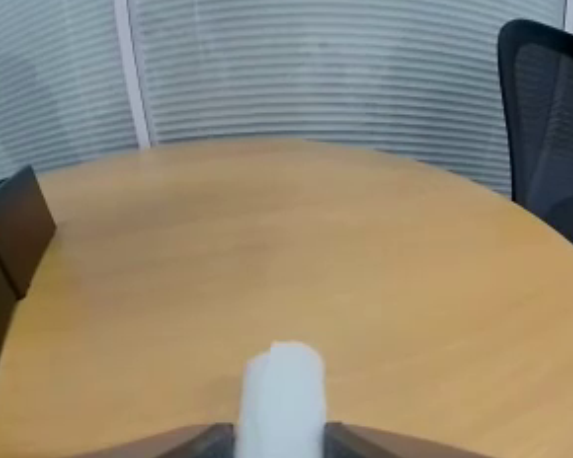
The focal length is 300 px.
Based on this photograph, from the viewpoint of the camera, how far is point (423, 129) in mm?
721

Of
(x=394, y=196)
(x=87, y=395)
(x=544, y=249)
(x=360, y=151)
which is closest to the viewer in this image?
(x=87, y=395)

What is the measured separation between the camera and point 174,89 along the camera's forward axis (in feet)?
2.252

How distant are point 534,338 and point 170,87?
798mm

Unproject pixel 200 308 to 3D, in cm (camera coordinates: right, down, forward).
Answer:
(-5.6, 5.1, 18.4)

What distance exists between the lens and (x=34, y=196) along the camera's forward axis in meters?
0.260

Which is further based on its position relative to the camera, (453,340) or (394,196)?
(394,196)

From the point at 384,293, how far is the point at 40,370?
22.5 cm

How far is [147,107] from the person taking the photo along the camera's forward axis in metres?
0.702

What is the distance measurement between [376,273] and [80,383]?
20.6cm

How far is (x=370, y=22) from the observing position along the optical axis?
61.7 centimetres

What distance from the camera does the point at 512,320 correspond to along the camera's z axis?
0.166m

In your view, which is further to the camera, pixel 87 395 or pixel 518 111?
pixel 518 111

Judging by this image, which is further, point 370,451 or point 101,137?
point 101,137

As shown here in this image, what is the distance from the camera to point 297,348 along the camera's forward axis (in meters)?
0.117

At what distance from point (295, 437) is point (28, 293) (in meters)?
0.246

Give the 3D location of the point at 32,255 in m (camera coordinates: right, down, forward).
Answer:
(-0.235, 0.016, 0.228)

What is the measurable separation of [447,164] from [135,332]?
82.4 cm

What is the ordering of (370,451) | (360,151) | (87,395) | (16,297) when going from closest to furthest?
1. (370,451)
2. (87,395)
3. (16,297)
4. (360,151)

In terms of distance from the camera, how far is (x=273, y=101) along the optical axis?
2.307 feet

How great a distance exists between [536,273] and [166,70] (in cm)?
78.5

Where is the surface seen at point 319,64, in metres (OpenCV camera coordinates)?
(0.074, -0.379, 0.664)

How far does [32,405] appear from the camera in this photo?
0.112 m
